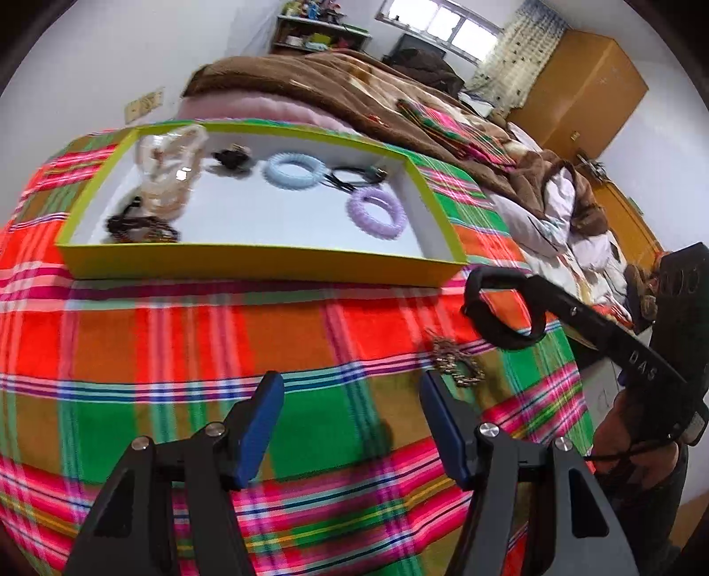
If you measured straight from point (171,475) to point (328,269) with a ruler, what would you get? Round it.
13 centimetres
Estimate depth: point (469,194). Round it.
34 centimetres
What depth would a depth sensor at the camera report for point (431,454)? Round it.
13 centimetres
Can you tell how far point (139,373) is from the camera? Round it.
10 centimetres
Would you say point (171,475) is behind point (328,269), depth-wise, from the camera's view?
no
